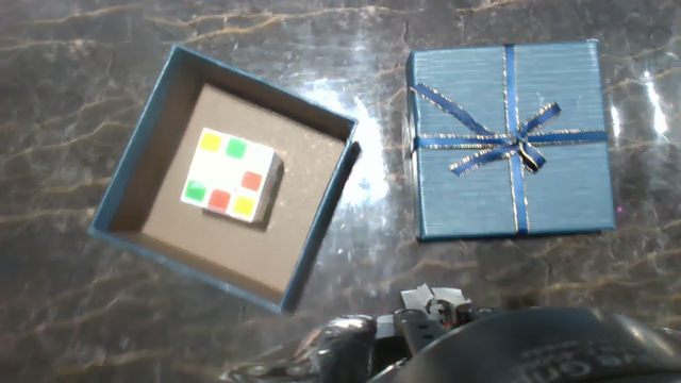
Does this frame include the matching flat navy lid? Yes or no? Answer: Yes
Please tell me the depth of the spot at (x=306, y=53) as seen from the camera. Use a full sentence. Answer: Judging by eye, the spot at (x=306, y=53) is 421 mm from the camera.
